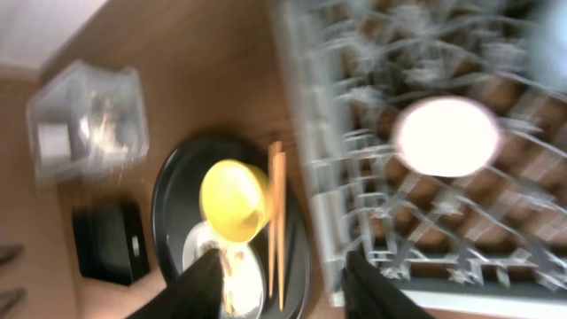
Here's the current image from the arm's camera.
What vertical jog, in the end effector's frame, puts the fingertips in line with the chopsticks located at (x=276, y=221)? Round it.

Go 7 in down.

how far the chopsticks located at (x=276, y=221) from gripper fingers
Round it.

12 in from the fingertips.

